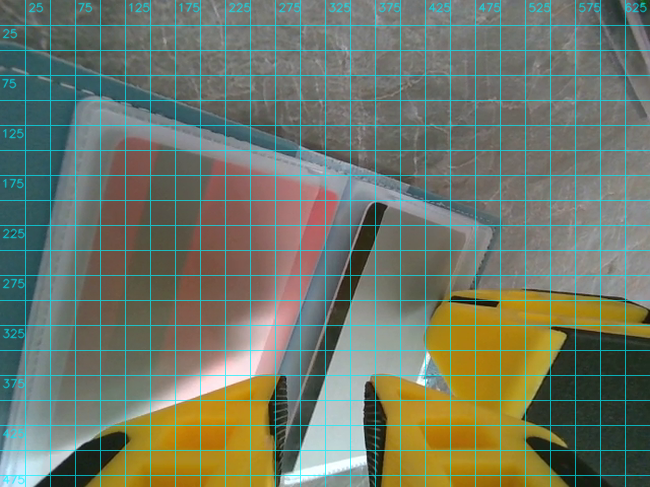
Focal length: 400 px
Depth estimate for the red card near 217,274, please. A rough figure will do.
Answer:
~4in
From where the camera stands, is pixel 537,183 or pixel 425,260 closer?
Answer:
Pixel 425,260
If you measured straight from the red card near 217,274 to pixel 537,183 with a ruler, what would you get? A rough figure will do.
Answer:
~6in
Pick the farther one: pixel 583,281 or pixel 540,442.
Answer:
Pixel 583,281
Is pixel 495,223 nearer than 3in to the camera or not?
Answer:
No
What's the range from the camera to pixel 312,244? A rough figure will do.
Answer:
~4in
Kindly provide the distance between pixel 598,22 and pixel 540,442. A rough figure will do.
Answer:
~6in
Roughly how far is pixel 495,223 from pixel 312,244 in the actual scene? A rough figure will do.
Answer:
~4in
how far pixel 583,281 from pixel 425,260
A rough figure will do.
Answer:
~7in
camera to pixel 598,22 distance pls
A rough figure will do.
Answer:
~6in
